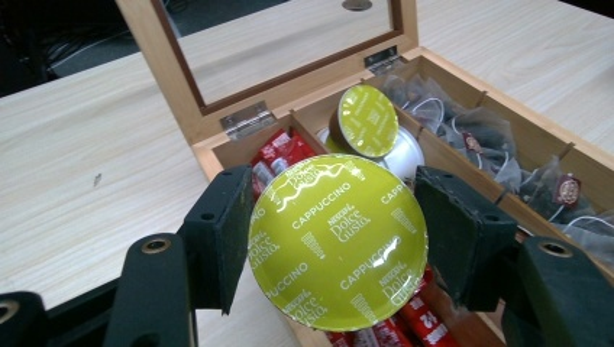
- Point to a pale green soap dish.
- This photo doesn't show any pale green soap dish.
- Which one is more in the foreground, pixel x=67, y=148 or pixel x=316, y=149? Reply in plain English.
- Pixel x=316, y=149, I think.
